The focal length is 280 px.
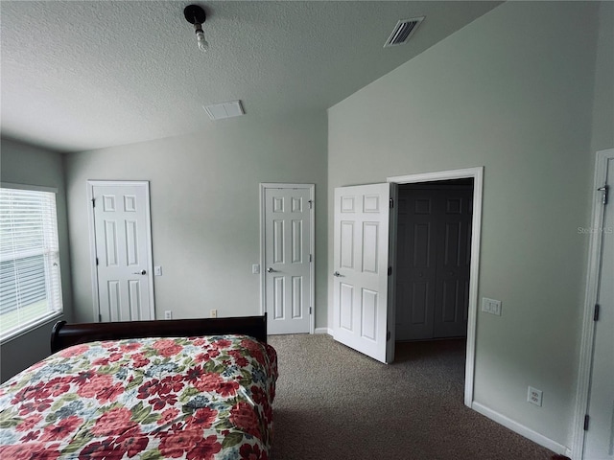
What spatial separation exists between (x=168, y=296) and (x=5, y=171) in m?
2.08

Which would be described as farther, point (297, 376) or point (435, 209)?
point (435, 209)

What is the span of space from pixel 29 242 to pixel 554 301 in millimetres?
4906

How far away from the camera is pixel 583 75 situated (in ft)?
5.70

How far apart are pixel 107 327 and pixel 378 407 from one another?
233 cm

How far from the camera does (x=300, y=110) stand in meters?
3.62

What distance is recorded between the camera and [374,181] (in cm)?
316

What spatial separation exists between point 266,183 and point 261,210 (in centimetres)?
37

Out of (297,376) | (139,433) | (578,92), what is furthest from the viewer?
(297,376)

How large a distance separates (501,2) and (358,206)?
2032 mm

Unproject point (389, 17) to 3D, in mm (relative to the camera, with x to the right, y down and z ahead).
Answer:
(603, -1544, 2004)

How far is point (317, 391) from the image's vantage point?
2.61m

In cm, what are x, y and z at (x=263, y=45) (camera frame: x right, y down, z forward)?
(-32, -137, 204)

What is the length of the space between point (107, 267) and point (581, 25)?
5.01 m

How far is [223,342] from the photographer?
1.97 m

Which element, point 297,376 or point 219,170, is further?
point 219,170

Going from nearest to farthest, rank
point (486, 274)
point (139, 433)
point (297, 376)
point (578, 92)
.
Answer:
point (139, 433), point (578, 92), point (486, 274), point (297, 376)

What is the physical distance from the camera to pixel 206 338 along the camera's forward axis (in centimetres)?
204

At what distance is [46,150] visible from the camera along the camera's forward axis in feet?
10.6

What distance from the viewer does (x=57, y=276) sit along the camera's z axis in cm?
339

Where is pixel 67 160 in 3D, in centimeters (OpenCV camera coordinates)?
(-301, -88, 347)

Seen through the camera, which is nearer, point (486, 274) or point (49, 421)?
point (49, 421)

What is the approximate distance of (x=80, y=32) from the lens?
157cm
